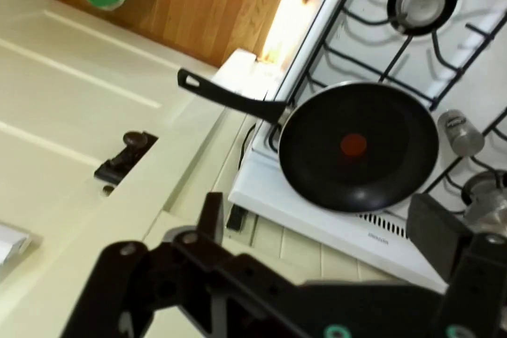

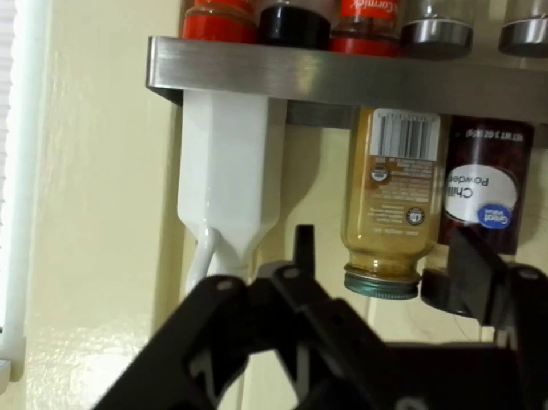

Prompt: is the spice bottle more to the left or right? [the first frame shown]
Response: right

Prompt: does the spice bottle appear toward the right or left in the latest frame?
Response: right

